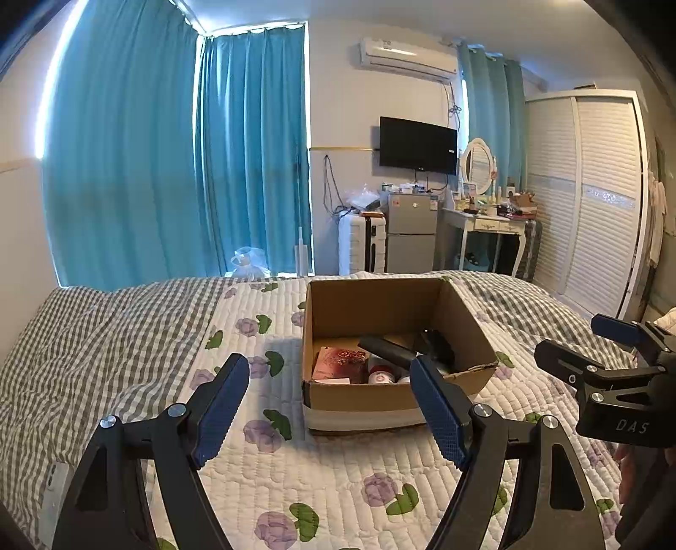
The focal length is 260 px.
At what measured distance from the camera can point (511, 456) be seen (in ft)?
0.189

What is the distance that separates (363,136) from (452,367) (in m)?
1.876

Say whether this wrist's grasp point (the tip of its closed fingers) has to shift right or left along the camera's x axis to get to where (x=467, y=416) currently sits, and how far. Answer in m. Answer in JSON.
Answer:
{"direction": "right", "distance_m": 0.046}

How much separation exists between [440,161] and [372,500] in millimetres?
2204

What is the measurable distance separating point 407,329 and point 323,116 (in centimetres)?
179.3

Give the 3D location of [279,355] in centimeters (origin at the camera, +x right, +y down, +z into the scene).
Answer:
(-7.4, 9.8, 39.1)

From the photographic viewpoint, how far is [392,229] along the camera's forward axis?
71.52 inches

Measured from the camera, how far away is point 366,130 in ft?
5.543

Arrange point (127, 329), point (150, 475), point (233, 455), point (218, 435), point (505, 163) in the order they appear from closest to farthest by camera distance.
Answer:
1. point (218, 435)
2. point (150, 475)
3. point (233, 455)
4. point (127, 329)
5. point (505, 163)

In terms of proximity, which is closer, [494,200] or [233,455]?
[233,455]

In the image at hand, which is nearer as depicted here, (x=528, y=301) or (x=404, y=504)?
(x=404, y=504)

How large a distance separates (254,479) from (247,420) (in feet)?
0.263

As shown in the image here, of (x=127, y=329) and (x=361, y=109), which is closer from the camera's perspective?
(x=127, y=329)

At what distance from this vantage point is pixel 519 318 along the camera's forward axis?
44.9 cm

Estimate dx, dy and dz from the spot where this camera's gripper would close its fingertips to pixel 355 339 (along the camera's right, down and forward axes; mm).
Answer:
(47, 44, 301)

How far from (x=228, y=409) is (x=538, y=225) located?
1994 millimetres

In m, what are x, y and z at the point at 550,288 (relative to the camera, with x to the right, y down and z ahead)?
(1.596, -0.026, 1.351)

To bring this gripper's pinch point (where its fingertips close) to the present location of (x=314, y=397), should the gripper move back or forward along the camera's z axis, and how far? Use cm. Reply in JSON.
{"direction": "forward", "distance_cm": 10.0}

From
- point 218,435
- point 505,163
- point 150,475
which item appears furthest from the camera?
point 505,163

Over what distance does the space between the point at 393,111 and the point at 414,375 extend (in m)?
2.146

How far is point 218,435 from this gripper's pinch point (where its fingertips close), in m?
0.069

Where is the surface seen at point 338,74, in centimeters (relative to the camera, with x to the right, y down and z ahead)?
(8.3, -163.4, 144.8)

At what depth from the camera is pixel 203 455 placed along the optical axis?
0.062m

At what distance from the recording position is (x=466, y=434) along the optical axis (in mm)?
64

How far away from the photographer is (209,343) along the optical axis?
38.9 centimetres

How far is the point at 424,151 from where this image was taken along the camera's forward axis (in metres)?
1.751

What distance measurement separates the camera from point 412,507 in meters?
0.198
